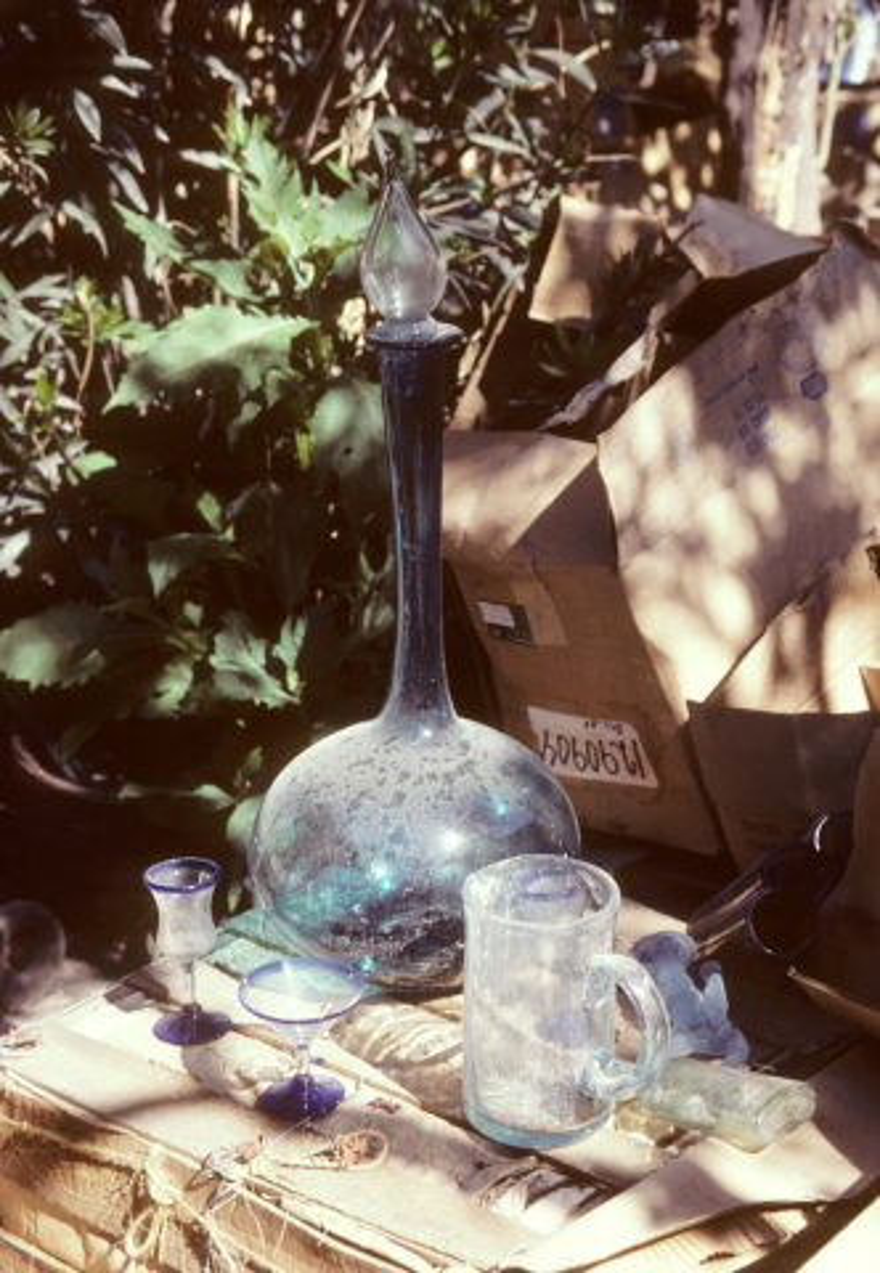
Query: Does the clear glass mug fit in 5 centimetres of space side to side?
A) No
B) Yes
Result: A
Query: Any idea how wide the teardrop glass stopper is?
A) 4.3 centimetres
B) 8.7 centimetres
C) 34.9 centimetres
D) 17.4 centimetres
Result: A
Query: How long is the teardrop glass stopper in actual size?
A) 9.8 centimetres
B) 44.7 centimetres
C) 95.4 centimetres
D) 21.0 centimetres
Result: A
